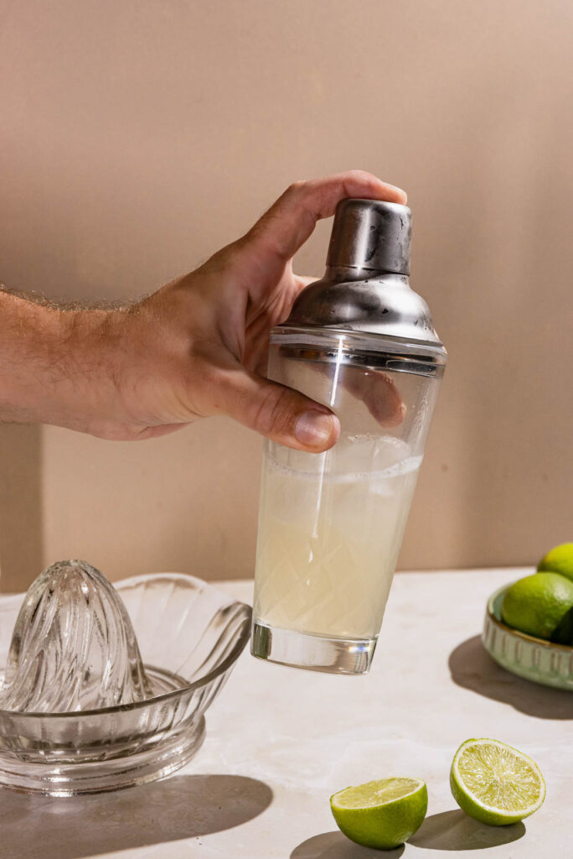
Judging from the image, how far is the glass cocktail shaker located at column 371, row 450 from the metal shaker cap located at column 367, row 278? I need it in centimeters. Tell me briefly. About 8.2 cm.
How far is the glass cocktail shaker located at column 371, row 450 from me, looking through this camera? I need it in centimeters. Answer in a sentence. Its depth is about 61.6 cm.
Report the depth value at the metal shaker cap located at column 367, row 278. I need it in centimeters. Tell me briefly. 61.3 cm from the camera.
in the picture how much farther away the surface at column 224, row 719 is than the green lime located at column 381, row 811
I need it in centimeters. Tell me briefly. By about 15.5 cm.
